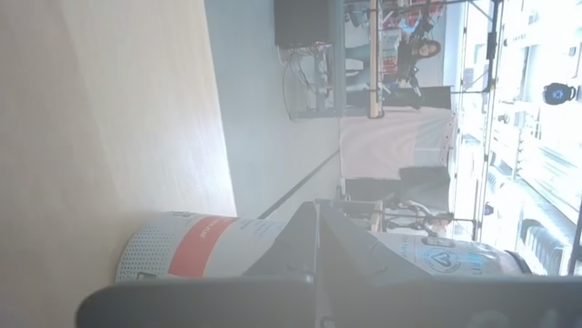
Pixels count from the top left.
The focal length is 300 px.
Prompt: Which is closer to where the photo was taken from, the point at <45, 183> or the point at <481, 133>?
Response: The point at <45, 183>

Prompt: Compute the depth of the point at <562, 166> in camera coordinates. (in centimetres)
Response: Approximately 310 cm

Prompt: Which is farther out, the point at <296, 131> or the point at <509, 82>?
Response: The point at <509, 82>

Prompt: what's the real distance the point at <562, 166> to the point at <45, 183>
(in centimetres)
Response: Approximately 418 cm

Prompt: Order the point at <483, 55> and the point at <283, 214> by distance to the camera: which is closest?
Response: The point at <283, 214>

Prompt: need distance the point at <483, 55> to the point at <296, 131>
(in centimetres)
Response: Approximately 247 cm

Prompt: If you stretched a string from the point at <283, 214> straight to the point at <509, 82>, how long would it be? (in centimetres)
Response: Approximately 335 cm

